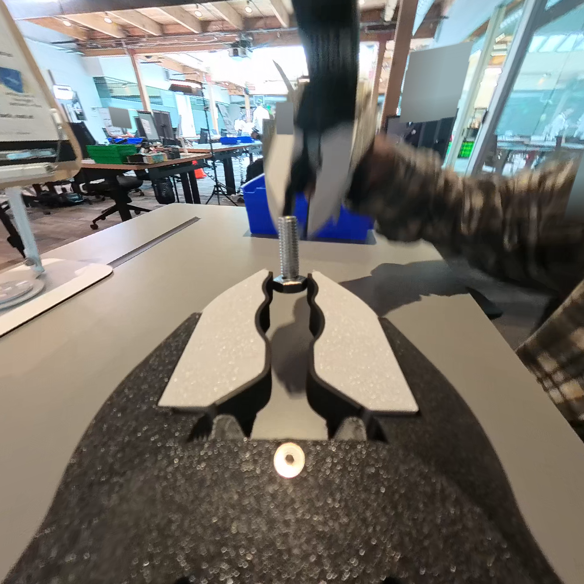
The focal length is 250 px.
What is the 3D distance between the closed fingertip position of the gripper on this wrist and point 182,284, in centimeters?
29.1

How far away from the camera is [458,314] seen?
322mm

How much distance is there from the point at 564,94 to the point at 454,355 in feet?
14.250

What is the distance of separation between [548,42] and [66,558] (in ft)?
16.286

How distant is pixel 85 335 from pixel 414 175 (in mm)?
431

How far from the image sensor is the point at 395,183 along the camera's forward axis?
287 mm

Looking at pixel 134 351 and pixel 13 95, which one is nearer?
pixel 134 351

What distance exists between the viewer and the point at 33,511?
0.500 feet

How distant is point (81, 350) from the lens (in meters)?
0.265

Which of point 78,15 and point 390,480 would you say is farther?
point 78,15

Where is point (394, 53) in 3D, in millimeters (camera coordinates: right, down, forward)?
(1257, -2909, 2990)

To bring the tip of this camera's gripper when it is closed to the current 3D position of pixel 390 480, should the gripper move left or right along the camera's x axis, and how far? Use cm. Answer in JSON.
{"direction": "right", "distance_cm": 2.0}

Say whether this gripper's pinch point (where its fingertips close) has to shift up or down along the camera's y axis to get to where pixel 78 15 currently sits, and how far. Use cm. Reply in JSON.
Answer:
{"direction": "up", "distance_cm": 549.1}

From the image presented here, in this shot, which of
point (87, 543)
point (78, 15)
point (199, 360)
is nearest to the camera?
point (87, 543)

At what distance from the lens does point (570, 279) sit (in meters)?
0.304

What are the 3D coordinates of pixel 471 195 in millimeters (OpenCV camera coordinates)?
(241, -129, 328)

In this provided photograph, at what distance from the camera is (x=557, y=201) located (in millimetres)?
293

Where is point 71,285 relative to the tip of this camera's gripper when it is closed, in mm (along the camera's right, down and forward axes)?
(-333, 0, 227)

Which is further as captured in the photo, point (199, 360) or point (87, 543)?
point (199, 360)

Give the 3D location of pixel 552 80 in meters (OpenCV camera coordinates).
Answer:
(2.988, -2.423, 2.811)

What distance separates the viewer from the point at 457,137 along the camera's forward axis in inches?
159.48

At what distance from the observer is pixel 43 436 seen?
0.624ft

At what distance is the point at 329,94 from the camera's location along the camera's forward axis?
0.658ft

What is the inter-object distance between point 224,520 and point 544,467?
24.7 cm

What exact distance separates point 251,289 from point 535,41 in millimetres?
4943

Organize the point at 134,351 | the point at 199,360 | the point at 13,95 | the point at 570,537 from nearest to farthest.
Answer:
1. the point at 199,360
2. the point at 570,537
3. the point at 134,351
4. the point at 13,95

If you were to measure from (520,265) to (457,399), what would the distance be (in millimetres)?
389
